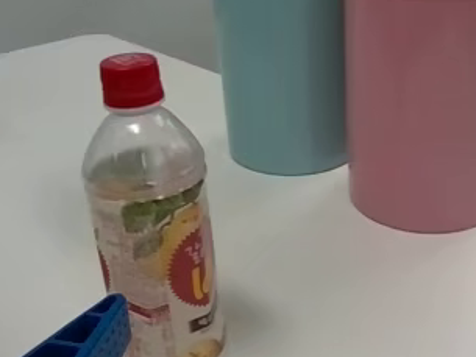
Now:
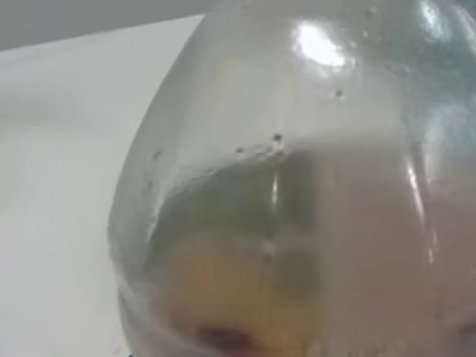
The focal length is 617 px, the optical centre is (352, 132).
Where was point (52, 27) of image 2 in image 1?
out of view
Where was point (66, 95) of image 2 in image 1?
out of view
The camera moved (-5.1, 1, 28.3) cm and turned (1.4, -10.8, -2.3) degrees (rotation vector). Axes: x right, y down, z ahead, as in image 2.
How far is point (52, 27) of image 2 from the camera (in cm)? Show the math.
Match in image 1: out of view, so can't triangulate
Estimated depth ≈ 126.5 cm
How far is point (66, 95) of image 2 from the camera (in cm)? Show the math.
Match in image 1: out of view, so can't triangulate
Estimated depth ≈ 59.2 cm
